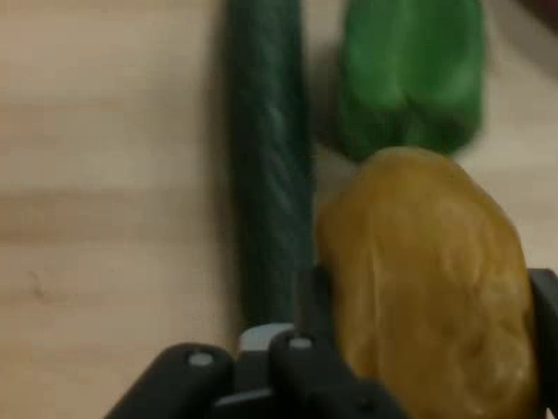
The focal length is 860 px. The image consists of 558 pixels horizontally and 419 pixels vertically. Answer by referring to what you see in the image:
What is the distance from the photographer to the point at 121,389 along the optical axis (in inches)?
14.71

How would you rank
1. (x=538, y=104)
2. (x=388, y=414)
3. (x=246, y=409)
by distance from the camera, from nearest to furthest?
(x=388, y=414) → (x=246, y=409) → (x=538, y=104)

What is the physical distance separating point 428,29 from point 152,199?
14.6 cm

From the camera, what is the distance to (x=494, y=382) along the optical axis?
0.498 feet

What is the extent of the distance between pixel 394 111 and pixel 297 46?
6.8cm

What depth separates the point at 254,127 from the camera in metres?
0.372

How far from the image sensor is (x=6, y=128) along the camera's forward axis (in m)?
0.411

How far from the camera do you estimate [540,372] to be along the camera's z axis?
0.157 metres

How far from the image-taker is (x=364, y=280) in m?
0.164

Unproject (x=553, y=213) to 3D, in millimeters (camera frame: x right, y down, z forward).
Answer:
(122, 2, 385)

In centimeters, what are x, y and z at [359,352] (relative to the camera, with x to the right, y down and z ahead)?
(1.5, 2.6, 15.6)

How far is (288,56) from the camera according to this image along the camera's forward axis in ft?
1.263

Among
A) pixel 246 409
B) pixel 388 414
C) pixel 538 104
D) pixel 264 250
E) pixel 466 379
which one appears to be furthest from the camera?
pixel 538 104

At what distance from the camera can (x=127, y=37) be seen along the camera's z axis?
0.422m

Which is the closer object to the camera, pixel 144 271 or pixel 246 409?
pixel 246 409

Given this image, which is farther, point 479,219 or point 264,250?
point 264,250

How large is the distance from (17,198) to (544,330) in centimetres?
29.7

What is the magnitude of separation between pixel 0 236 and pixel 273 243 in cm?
13.0

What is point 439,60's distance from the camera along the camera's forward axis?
1.145 ft

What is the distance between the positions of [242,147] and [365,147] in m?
0.054

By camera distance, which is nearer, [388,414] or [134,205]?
[388,414]

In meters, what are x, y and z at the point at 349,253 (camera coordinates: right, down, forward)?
(0.014, 0.009, 0.169)

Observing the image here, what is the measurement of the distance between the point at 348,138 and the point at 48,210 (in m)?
0.142
